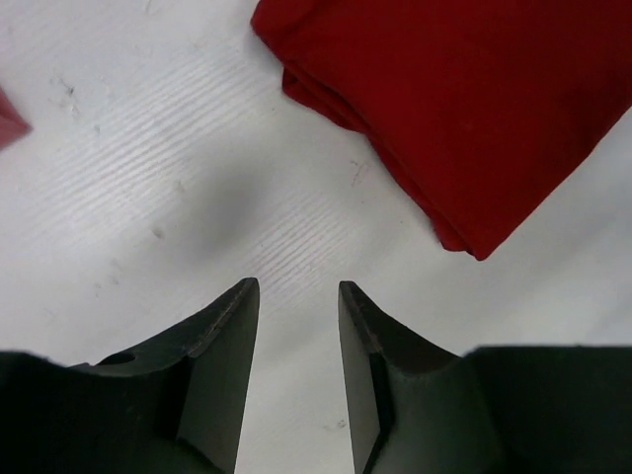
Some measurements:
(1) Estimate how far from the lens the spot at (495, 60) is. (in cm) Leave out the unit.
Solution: 22.8
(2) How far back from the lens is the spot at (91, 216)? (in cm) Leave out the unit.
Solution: 21.5
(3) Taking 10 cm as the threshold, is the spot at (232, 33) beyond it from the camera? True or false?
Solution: true
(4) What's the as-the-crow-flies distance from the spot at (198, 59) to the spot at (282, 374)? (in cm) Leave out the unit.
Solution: 20.5
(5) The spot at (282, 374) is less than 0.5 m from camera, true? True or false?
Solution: true
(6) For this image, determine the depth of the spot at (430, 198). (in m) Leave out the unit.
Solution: 0.233
